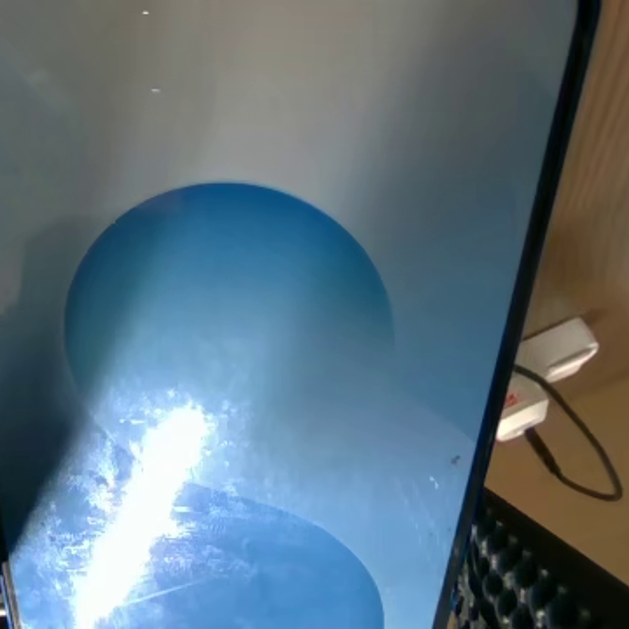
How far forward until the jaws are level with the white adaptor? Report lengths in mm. 309
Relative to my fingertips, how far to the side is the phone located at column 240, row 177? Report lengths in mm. right: 2
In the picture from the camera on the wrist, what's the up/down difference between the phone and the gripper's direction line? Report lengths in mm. up: 57
